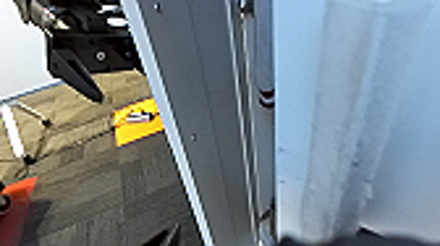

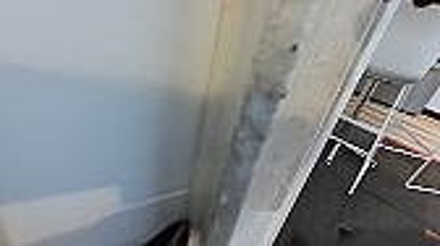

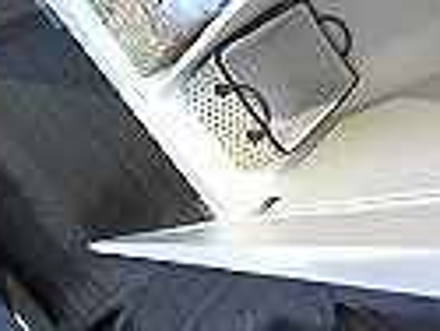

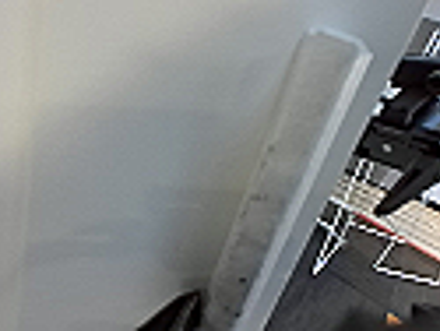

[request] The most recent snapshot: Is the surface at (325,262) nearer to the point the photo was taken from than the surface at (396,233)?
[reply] yes
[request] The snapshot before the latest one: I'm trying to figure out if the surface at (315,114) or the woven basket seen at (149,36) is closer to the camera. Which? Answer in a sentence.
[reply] In the comparison between the surface at (315,114) and the woven basket seen at (149,36), the closer to the camera is the woven basket seen at (149,36).
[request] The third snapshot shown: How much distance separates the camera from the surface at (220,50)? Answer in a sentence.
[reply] The surface at (220,50) lies at roughly 2.2 feet from the camera.
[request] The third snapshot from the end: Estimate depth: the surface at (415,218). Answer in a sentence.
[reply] From the lens, the surface at (415,218) is about 4.8 feet away.
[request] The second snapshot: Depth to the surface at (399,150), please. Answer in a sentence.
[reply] Seen from the camera, the surface at (399,150) lies at a depth of 6.8 feet.
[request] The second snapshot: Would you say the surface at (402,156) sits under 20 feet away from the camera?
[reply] yes
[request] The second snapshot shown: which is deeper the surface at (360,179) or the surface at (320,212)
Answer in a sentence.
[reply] Measured from the camera, the farther of the surface at (360,179) and the surface at (320,212) is the surface at (360,179).
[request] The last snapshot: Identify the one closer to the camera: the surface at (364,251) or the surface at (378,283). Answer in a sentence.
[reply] Of the surface at (364,251) and the surface at (378,283), the lower depth value goes to the surface at (378,283).
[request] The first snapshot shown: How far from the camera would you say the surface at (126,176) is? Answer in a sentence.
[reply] The z-distance from the camera to the surface at (126,176) is 5.1 feet.
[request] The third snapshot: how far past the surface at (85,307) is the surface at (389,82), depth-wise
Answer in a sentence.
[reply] From the viewpoint, the surface at (389,82) is farther than the surface at (85,307) by approximately 0.7 feet.
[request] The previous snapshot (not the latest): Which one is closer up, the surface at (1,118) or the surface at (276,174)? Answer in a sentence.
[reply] Between the surface at (1,118) and the surface at (276,174), the lens is nearest to the surface at (1,118).
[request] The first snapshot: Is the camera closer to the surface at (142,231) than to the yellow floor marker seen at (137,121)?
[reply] yes
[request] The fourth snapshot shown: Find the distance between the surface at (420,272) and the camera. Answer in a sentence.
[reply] The surface at (420,272) sits 6.9 feet from the camera.
